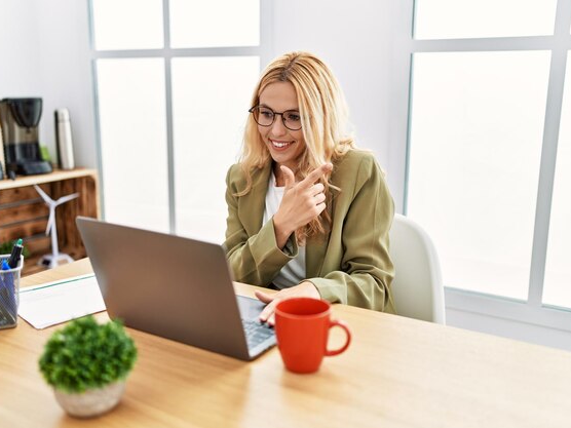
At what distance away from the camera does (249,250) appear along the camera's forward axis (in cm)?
144

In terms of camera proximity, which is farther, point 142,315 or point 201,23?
point 201,23

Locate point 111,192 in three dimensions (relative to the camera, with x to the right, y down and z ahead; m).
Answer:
(-0.99, -0.12, 3.35)

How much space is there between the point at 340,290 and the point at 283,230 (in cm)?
20

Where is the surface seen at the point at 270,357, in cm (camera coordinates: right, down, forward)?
(-2, 24, 97)

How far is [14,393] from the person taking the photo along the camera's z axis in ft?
2.82

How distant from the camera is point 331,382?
0.89 meters

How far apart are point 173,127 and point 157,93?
0.68 feet

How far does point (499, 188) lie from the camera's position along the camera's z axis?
220 cm

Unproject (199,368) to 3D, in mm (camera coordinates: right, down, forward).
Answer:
(-135, 244, 930)

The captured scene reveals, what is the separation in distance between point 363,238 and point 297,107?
0.37 metres

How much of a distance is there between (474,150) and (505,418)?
1.57 meters

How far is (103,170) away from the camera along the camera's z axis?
10.8 feet

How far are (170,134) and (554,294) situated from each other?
6.24 ft

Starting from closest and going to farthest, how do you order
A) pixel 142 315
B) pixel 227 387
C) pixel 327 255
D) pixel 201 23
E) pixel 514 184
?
pixel 227 387
pixel 142 315
pixel 327 255
pixel 514 184
pixel 201 23

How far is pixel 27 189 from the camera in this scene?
3.20 m

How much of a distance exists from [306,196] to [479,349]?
50 centimetres

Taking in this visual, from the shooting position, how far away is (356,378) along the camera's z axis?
903 millimetres

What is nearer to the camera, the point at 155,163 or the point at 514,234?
the point at 514,234

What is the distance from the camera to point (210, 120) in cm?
293

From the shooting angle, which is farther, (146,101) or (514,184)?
(146,101)

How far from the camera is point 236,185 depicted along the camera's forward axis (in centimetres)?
163

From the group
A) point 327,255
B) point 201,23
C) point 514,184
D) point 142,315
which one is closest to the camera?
point 142,315
